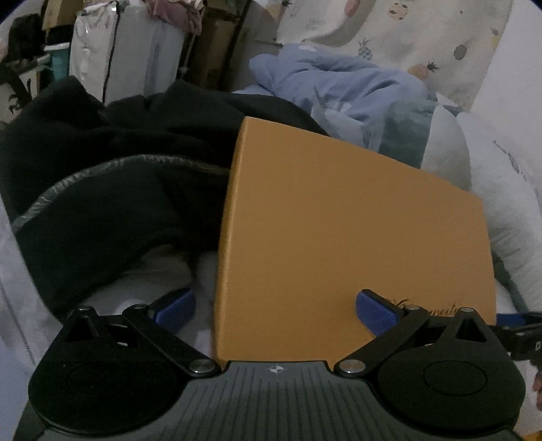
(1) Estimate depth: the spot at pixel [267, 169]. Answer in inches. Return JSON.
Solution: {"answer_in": 6}
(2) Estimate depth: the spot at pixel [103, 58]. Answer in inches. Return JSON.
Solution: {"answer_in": 19}
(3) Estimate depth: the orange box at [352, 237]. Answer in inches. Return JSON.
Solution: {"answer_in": 6}
